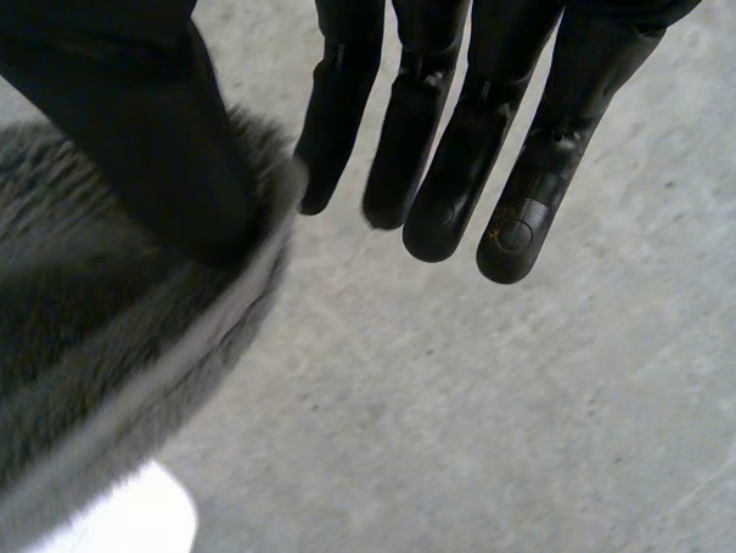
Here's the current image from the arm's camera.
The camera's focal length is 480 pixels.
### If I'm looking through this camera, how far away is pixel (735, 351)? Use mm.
773 mm.

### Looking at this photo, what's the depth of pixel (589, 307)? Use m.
Approximately 0.717 m.

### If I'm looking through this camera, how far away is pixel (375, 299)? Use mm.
Depth: 661 mm.

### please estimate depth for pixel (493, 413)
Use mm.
I'd say 720 mm.

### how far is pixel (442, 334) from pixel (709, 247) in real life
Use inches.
They're about 17.2 in apart.

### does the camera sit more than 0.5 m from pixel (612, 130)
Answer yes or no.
Yes

